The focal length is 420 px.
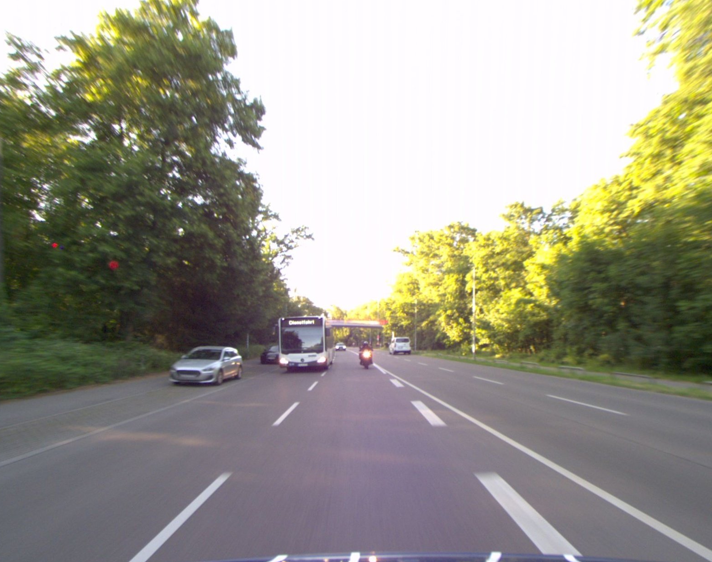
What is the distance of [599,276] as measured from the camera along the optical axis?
64.1 feet

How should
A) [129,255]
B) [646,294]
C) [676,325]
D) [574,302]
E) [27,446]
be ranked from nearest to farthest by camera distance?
[27,446], [676,325], [646,294], [129,255], [574,302]

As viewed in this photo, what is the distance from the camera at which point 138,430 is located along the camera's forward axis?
26.4ft

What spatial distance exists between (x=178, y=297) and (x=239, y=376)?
981 cm

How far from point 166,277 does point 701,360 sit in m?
24.1

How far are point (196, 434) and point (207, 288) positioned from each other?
17693mm

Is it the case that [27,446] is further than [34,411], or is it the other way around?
[34,411]

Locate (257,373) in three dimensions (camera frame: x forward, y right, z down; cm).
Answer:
(2248, -548, 515)

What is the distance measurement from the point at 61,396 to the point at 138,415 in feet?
16.0

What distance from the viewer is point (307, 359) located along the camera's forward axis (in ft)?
69.9

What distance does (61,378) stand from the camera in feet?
43.5

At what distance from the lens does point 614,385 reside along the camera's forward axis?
1305 centimetres

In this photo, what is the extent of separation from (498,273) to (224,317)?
27913 mm

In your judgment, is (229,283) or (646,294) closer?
(646,294)

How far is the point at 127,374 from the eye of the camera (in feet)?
58.0

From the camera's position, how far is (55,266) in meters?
19.1

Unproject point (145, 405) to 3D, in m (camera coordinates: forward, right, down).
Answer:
(11.27, -5.93, 3.51)

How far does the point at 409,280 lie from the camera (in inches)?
3132

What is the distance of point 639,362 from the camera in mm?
18679

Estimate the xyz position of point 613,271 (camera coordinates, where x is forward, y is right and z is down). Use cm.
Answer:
(1912, 1164, -35)

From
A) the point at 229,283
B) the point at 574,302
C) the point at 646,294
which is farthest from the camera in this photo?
the point at 229,283

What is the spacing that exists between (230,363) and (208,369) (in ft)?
6.10

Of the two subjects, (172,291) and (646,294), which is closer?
(646,294)
